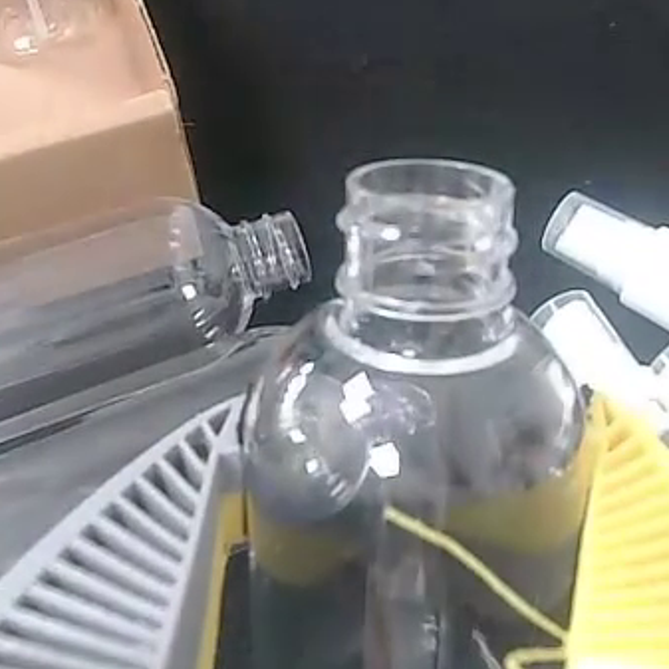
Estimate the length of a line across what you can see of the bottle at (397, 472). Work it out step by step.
True span ≈ 4.0 cm
Opposite edges: (245, 472), (574, 472)
Span in pixels = 574 − 245 = 329 px
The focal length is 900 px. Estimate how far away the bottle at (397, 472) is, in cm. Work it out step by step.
Distance = focal length × true span ÷ span in pixels = 900 × 4.0 ÷ 329 = 10.9 cm
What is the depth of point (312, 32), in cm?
31.8
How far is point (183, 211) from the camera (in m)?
0.208
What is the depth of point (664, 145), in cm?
27.4
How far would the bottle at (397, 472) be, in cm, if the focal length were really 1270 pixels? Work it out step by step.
Distance = focal length × true span ÷ span in pixels = 1270 × 4.0 ÷ 329 = 15.4 cm
